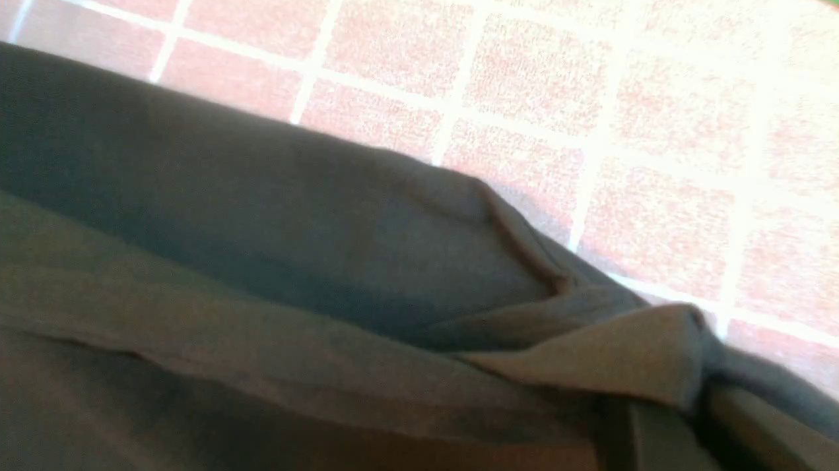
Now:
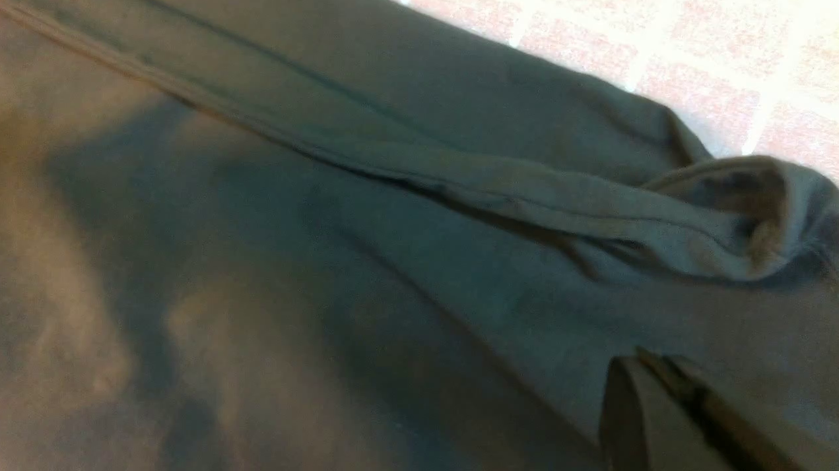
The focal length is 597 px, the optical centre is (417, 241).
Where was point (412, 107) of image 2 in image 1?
[172, 210]
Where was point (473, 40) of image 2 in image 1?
[242, 120]
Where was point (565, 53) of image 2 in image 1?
[357, 125]
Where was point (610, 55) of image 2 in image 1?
[411, 124]
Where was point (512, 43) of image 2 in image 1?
[293, 119]
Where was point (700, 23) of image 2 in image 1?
[505, 79]
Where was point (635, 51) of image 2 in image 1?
[438, 117]
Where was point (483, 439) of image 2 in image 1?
out of view
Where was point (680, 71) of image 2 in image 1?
[491, 135]
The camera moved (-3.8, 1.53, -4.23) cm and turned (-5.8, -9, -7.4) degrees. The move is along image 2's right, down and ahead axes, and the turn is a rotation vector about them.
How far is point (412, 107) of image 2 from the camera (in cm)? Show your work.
Match in image 1: (172, 210)
Lens distortion: small
With the camera's turn undone = (172, 210) rotated by (5.8, 9, 7.4) degrees = (283, 128)
Shift in x = 283 - 412 = -129 px
Pixels from centre = 283 - 417 = -134 px
Depth = (focal length * move right - pixels from centre * move ahead) / shift = (597 * (-3.8) - (-134) * (-4.23)) / (-129) = (-2268.6 - 566.82) / (-129) = -2835.42 / (-129) = 22.0 cm
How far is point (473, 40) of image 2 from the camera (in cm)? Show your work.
Match in image 1: (242, 120)
Lens distortion: small
With the camera's turn undone = (242, 120) rotated by (5.8, 9, 7.4) degrees = (357, 45)
Shift in x = 357 - 473 = -116 px
Pixels from centre = 357 - 417 = -60 px
Depth = (focal length * move right - pixels from centre * move ahead) / shift = (597 * (-3.8) - (-60) * (-4.23)) / (-116) = (-2268.6 - 253.8) / (-116) = -2522.4 / (-116) = 21.7 cm
